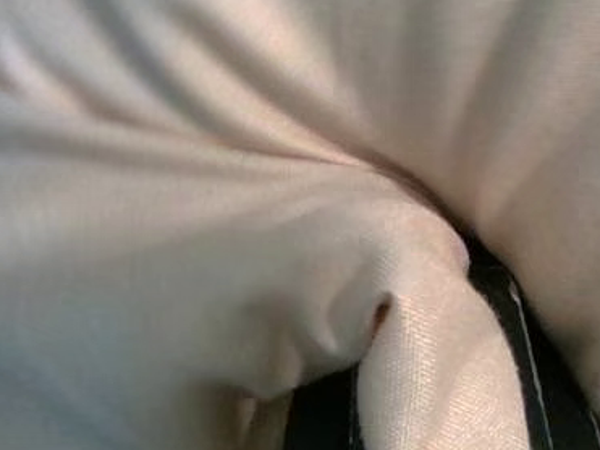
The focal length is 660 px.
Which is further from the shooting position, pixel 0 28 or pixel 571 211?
pixel 0 28

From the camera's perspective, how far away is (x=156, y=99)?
93 millimetres

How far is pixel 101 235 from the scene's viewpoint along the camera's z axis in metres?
0.088

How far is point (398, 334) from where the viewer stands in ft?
0.202

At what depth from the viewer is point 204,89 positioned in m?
0.089

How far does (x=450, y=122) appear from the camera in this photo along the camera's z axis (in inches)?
3.06

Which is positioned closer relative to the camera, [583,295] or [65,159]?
[583,295]

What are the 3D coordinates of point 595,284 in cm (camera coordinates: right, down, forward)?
(3.2, 0.6, 6.9)

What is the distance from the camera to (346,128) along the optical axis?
85mm

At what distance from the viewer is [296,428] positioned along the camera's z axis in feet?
0.223

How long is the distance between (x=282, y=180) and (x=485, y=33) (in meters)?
0.030

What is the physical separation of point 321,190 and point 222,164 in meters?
0.015

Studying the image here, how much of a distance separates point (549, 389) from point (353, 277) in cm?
2.5

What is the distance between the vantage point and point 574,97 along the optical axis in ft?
0.214

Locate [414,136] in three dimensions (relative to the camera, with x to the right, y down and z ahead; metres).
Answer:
(0.014, -0.011, 0.082)

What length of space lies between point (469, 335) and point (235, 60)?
47 millimetres

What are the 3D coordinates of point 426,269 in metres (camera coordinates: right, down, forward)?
(0.012, 0.004, 0.064)

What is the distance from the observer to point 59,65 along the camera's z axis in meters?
0.100

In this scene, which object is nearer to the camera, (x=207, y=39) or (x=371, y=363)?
(x=371, y=363)

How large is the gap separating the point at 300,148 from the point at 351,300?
0.028 m

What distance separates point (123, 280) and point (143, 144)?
20mm
